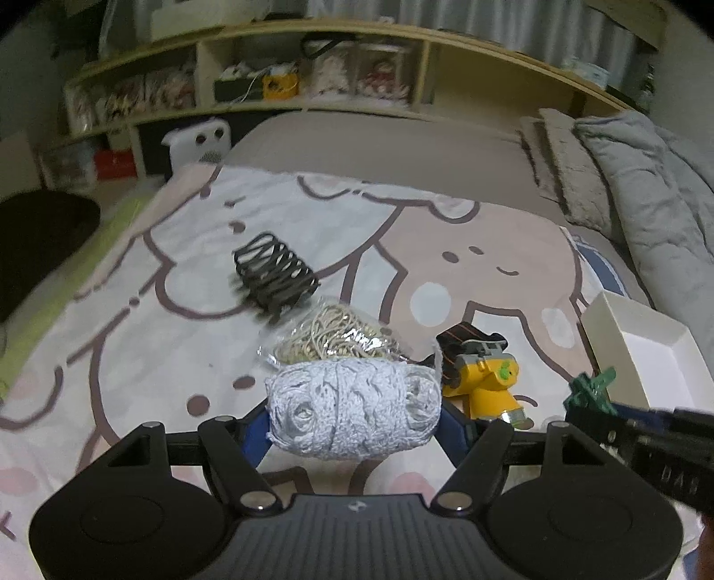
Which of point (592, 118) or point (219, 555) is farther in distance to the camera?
point (592, 118)

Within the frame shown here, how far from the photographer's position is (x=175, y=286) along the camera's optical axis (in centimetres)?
32.2

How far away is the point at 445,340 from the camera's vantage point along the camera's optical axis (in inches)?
11.57

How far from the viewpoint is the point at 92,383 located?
22.5 cm

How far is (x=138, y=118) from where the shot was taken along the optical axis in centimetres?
85.5

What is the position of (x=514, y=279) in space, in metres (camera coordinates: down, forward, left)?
(-0.059, 0.400, -0.208)

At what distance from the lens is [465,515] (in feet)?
0.186

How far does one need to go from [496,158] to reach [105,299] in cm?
88.6

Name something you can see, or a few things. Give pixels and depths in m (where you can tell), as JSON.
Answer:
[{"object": "cartoon-print blanket", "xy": [179, 312], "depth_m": 0.300}, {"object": "yellow headlamp", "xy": [484, 379], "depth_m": 0.252}, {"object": "quilt", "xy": [634, 196]}, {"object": "black wire holder", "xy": [275, 277]}]

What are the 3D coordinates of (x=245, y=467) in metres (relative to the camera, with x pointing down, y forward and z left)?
(0.035, 0.073, 0.027)

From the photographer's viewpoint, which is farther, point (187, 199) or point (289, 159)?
point (289, 159)

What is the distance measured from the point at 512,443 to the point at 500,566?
2.16 inches

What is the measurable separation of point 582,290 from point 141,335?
543 mm

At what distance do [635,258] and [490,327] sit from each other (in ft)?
1.526

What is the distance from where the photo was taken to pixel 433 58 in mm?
871

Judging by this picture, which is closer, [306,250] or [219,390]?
[219,390]

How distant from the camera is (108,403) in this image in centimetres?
21.9

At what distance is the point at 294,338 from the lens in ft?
0.870
